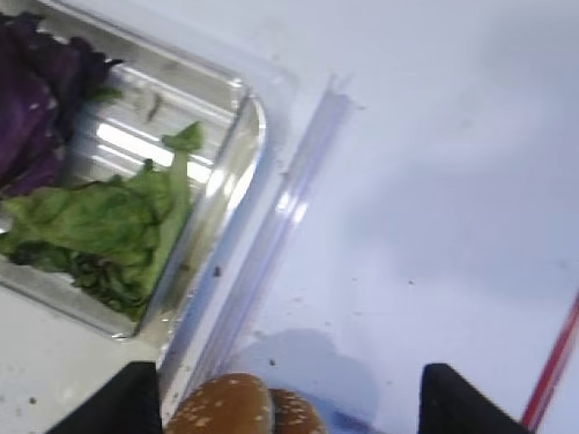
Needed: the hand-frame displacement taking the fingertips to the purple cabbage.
left: 13.8 cm / up: 4.6 cm / forward: 18.7 cm
